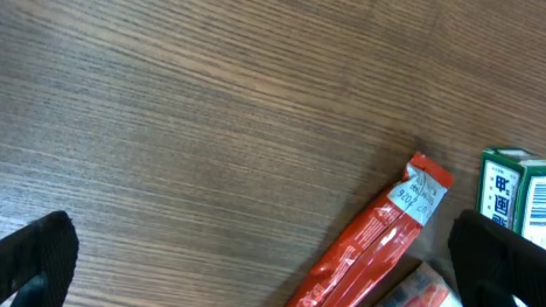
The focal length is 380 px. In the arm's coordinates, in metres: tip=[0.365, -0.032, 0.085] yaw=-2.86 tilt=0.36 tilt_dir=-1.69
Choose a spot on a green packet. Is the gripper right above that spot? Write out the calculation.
Green packet: pixel (523, 178)
Spot straight below the gripper: (235, 141)
Offset right in the picture ≈ 0.140 m
Offset up in the picture ≈ -0.016 m
Picture right, in the arm's axes = (cos(yaw), sin(yaw)) = (cos(-2.86), sin(-2.86)) = (-0.961, -0.278)
Picture up, in the arm's axes = (-sin(yaw), cos(yaw)) = (0.278, -0.961)
Move = offset right · picture right + offset up · picture up = 0.140 · (-0.961, -0.278) + (-0.016) · (0.278, -0.961) = (-0.139, -0.024) m
New position = tip + move = (0.365, -0.032) + (-0.139, -0.024) = (0.226, -0.056) m
Length of the move = √((-0.139)² + (-0.024)²) = 0.141 m
Lined up (within 0.02 m)? 0.141 ≥ 0.02, so no
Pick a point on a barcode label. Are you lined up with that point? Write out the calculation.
Barcode label: pixel (543, 195)
Spot straight below the gripper: (235, 141)
Offset right in the picture ≈ 0.150 m
Offset up in the picture ≈ -0.025 m
Picture right, in the arm's axes = (cos(yaw), sin(yaw)) = (cos(-2.86), sin(-2.86)) = (-0.961, -0.278)
Picture up, in the arm's axes = (-sin(yaw), cos(yaw)) = (0.278, -0.961)
Move = offset right · picture right + offset up · picture up = 0.150 · (-0.961, -0.278) + (-0.025) · (0.278, -0.961) = (-0.151, -0.018) m
New position = tip + move = (0.365, -0.032) + (-0.151, -0.018) = (0.214, -0.050) m
Length of the move = √((-0.151)² + (-0.018)²) = 0.152 m
Lined up (within 0.02 m)? 0.152 ≥ 0.02, so no
